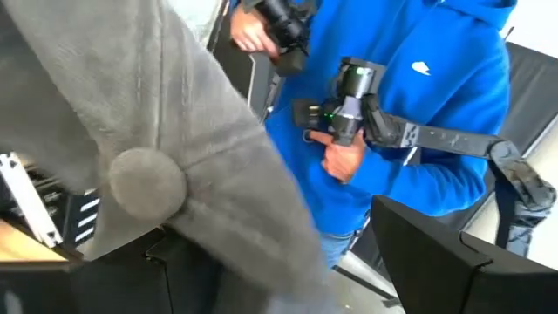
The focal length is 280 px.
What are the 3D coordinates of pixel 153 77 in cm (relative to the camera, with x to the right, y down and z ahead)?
(-3.5, -2.3, 7.8)

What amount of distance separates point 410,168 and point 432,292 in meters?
0.519

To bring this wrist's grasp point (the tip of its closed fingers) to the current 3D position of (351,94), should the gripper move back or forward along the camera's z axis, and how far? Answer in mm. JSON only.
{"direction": "forward", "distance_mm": 369}

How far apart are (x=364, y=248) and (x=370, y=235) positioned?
12.8 centimetres

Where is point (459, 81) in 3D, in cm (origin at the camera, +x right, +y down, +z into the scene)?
(35.6, -15.5, 55.7)

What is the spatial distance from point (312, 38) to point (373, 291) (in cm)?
192.2

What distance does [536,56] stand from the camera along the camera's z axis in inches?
58.97

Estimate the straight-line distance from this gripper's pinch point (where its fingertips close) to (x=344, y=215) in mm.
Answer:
650

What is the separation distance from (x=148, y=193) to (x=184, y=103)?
2.6 centimetres

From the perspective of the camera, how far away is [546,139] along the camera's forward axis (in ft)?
5.140

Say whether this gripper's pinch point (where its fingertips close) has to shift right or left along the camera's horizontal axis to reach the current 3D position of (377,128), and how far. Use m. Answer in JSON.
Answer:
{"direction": "right", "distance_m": 0.150}

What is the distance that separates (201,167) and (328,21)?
0.642 m

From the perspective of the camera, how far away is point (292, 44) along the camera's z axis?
585 millimetres

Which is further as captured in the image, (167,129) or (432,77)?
(432,77)

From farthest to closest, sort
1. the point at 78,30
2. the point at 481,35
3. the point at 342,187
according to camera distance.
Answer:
the point at 342,187 → the point at 481,35 → the point at 78,30

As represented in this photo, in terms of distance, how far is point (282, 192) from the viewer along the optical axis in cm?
8.6

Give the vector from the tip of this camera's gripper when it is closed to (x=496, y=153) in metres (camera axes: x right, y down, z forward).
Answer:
(0.338, -0.028, 0.341)

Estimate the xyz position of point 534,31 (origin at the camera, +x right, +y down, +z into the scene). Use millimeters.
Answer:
(1340, -677, 1482)

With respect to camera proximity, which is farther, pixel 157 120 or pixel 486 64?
pixel 486 64

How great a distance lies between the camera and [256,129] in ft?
0.279

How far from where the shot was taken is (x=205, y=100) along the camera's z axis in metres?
0.080

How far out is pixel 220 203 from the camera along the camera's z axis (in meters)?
0.081

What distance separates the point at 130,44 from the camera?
7.7 cm

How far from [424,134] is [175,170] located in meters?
0.485

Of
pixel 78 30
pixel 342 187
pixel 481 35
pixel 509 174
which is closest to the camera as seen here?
pixel 78 30

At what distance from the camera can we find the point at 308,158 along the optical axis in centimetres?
68.8

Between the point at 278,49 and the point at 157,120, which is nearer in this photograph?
the point at 157,120
